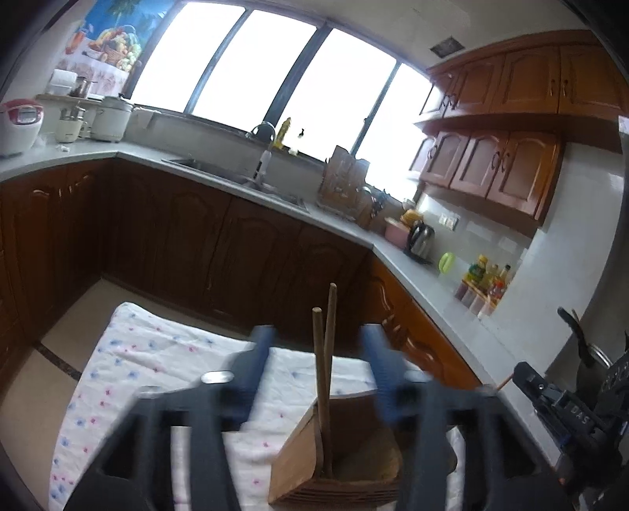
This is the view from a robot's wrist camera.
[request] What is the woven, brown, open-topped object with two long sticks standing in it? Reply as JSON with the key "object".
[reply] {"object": "basket"}
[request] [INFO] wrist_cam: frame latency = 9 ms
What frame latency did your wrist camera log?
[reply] The logged frame latency was 9 ms.
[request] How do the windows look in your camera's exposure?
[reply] Overexposed, blown out to white.
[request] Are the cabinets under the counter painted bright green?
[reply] No, they're dark reddish-brown.
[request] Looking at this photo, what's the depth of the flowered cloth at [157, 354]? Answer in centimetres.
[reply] 25.9
